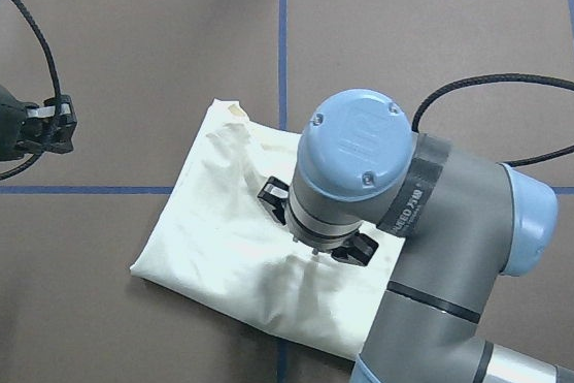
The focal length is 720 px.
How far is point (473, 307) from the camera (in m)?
0.514
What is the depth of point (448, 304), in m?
0.517
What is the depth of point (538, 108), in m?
0.943
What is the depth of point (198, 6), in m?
0.995
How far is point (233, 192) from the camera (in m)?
0.878
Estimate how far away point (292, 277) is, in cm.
82.7
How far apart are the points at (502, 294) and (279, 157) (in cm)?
31.7
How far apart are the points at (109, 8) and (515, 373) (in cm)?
76.9
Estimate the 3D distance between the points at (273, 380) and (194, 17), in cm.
51.7
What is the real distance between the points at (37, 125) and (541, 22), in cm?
70.1
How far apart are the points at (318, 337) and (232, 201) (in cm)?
19.7
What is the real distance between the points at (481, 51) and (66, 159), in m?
0.568
